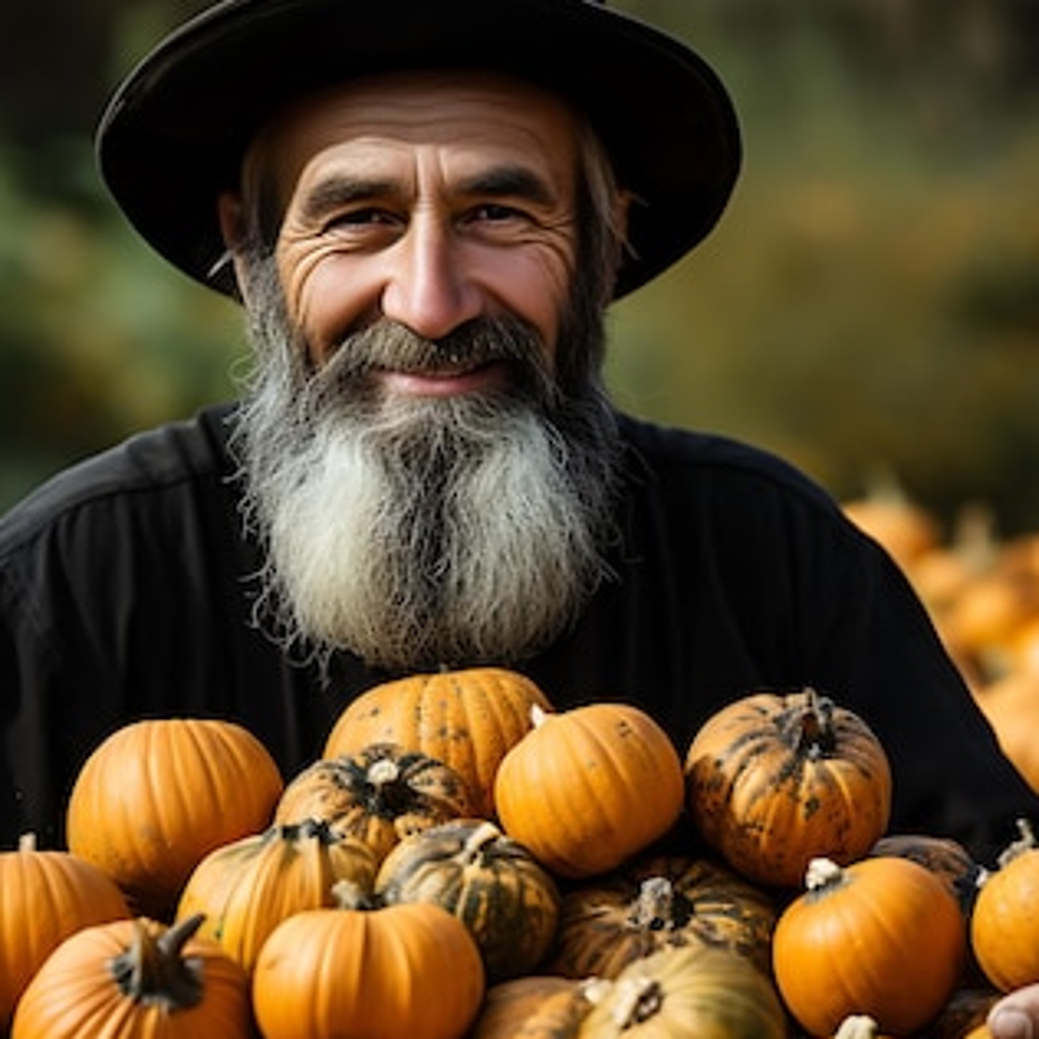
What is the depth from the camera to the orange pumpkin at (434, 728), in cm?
273.4
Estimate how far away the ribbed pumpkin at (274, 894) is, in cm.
236.1
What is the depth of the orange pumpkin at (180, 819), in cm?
261.3
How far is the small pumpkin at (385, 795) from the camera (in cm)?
251.8
